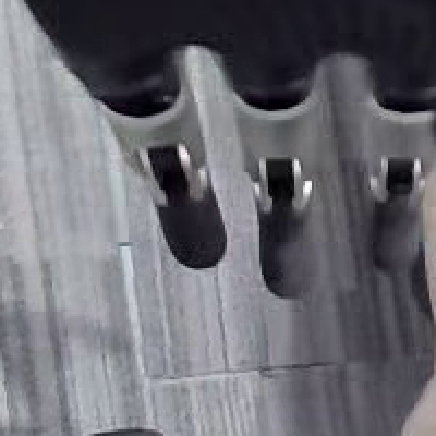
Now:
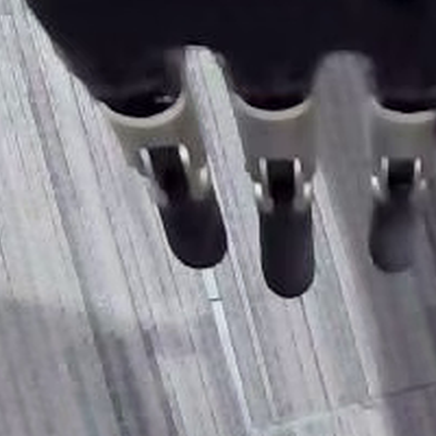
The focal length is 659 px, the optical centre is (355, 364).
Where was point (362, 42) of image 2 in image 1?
on the gripper
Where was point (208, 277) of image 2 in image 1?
[121, 220]
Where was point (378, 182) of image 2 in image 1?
on the gripper
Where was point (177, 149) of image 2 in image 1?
on the gripper
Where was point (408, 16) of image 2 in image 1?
on the gripper
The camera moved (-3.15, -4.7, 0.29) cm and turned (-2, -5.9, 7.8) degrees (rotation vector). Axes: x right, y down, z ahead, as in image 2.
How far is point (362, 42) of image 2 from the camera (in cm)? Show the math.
Match in image 1: it moves with the camera, so can't triangulate
Depth by eye ≈ 6.8 cm
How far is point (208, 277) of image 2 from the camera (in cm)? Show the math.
Match in image 1: (121, 220)
Lens distortion: small
Corrected for the turn = (121, 220) rotated by (2, 5.9, -7.8) degrees = (175, 229)
Parallax in y = 229 - 277 = -48 px
Pixels from centre = 229 - 364 = -135 px
Depth = (focal length · move down - pixels from centre · move ahead) / parallax = (659 · (-4.7) - (-135) · 0.29) / (-48) = (-3097.3 - (-39.15)) / (-48) = -3058.15 / (-48) = 63.7 cm
